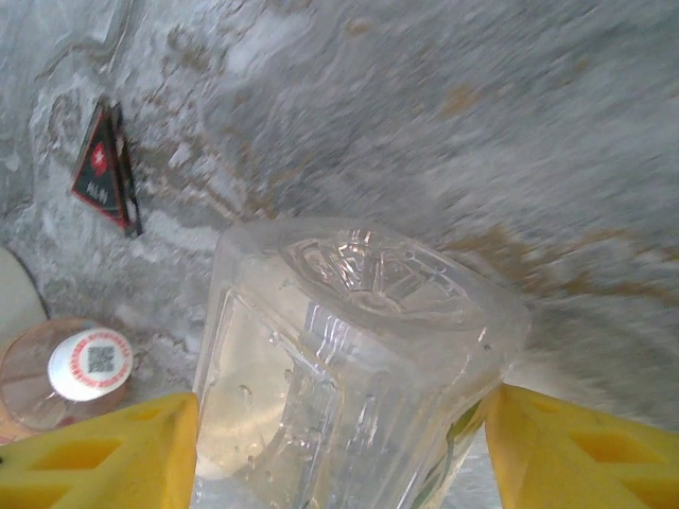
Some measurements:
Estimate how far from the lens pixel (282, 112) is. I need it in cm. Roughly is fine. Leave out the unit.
14
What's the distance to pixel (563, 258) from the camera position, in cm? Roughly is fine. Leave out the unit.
10
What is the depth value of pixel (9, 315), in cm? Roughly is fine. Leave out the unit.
28
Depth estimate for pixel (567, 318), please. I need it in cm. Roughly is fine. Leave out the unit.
10
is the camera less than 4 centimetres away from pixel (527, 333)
No
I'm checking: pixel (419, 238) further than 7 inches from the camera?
No
